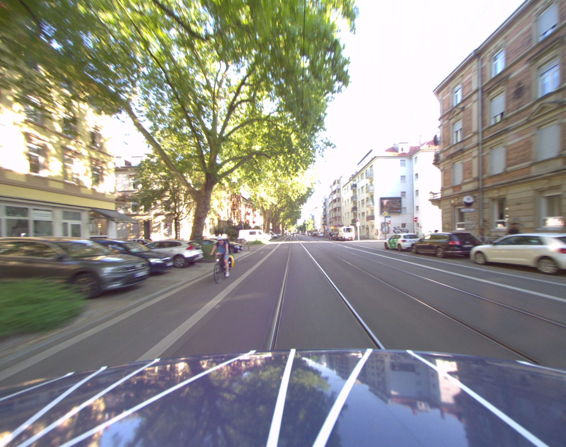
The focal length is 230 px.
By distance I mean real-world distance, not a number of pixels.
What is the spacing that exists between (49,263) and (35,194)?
48.4 ft

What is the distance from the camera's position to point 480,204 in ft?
55.9

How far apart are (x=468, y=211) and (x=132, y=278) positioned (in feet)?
72.2

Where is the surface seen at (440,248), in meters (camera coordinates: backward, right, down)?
(-12.86, 9.38, 1.51)

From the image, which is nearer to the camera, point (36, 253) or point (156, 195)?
point (36, 253)

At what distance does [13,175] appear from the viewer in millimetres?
15058

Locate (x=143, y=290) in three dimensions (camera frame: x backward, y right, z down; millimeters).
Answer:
(-7714, -4627, 2267)

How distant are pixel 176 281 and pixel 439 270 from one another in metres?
11.0

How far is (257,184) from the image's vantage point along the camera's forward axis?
36441 mm

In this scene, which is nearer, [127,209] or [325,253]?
[325,253]

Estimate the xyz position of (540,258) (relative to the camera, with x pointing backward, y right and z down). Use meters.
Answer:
(-7.38, 9.02, 1.21)

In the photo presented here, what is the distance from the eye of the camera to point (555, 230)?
1208cm

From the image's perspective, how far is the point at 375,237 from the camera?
1575 inches

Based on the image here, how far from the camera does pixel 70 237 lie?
18284 mm

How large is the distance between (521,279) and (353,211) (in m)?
45.5

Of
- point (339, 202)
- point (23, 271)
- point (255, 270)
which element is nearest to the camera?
point (23, 271)

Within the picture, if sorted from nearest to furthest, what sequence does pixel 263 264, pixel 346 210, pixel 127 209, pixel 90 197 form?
pixel 263 264, pixel 90 197, pixel 127 209, pixel 346 210

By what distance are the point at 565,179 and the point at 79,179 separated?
32.7m

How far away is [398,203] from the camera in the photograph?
37.6 meters

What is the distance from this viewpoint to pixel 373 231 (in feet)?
134

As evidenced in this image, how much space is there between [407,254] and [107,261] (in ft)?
56.4

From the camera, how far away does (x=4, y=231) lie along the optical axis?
47.1 feet

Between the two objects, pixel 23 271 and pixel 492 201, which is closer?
pixel 23 271
